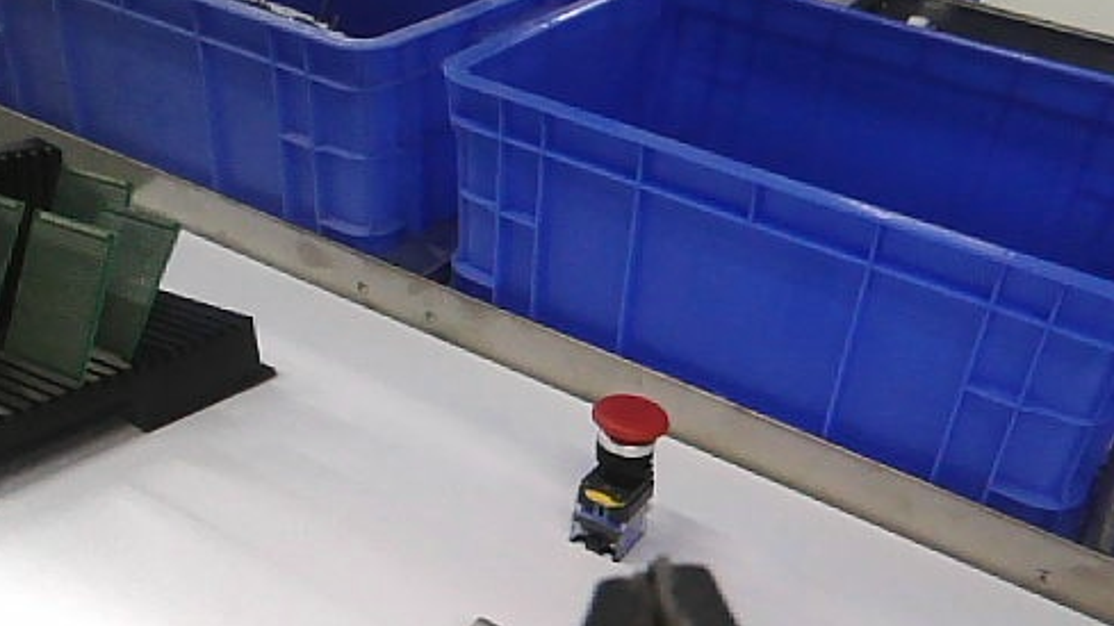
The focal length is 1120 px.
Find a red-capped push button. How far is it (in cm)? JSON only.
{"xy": [629, 419], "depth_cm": 54.1}
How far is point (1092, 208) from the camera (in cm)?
80.8
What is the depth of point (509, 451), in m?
0.635
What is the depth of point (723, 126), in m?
0.918
